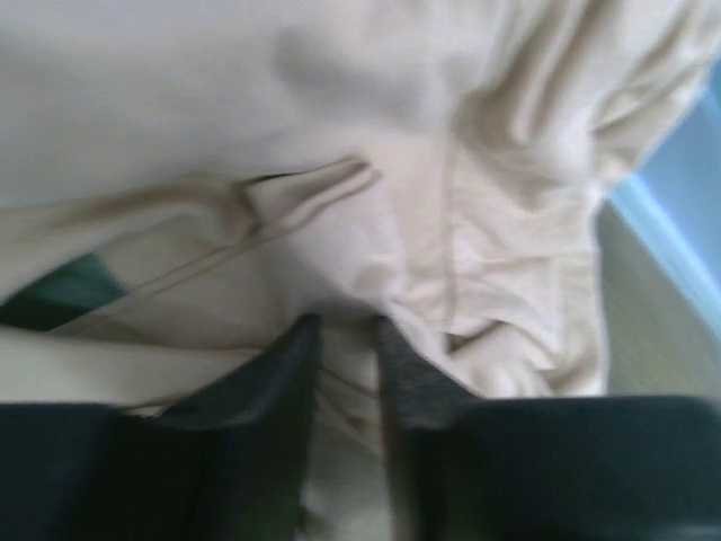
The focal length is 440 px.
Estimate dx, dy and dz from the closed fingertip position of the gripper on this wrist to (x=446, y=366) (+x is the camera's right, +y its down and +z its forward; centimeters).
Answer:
(3.8, 1.8, 1.9)

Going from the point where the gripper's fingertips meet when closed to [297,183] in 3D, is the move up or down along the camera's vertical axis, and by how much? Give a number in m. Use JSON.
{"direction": "up", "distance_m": 0.044}

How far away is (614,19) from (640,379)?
21.4cm

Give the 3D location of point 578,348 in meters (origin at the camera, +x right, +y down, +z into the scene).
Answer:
(0.095, 0.032, 0.193)

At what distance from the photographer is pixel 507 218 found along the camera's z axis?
0.576ft

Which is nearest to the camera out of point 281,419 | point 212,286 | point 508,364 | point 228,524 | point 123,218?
point 228,524

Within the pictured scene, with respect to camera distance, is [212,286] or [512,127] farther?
[212,286]

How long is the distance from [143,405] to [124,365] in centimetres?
1.4

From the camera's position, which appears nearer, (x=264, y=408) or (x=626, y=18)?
(x=264, y=408)

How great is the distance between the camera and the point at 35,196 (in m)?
0.090

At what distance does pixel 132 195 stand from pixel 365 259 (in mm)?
69

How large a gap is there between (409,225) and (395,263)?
24 mm

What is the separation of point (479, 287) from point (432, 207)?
3.7cm

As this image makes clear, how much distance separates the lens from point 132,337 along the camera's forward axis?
0.149 meters

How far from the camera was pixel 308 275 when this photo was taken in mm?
136

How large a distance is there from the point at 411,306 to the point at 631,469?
0.437 ft

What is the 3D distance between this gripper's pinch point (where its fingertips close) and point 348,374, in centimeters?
1.9

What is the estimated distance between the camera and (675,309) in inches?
9.89

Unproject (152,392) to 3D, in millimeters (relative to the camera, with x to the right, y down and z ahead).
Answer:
(-64, 35, 133)

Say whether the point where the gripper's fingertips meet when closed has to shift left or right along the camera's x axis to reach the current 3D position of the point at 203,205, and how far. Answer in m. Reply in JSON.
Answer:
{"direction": "left", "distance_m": 0.043}

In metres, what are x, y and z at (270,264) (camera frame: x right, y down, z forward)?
(-0.030, -0.004, 0.141)

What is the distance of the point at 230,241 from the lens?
152 mm

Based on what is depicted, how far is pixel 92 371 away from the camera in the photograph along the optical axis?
0.124 meters

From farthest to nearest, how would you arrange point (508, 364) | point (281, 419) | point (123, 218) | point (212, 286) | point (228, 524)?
point (508, 364), point (212, 286), point (123, 218), point (281, 419), point (228, 524)

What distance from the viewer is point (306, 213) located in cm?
13.0

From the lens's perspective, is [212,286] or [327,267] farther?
[212,286]

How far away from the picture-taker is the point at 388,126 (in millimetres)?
125
